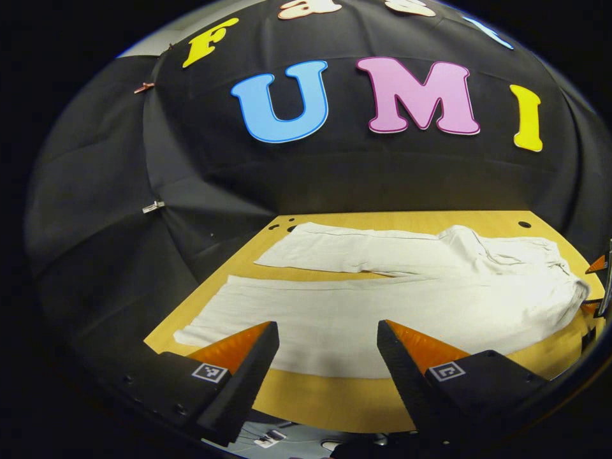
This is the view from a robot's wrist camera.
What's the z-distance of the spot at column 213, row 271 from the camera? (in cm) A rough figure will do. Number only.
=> 87
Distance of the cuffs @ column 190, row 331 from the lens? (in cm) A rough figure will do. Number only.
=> 32
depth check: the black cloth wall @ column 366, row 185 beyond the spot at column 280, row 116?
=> Yep
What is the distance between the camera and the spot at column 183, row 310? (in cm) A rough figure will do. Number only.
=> 40
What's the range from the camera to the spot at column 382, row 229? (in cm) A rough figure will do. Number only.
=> 58
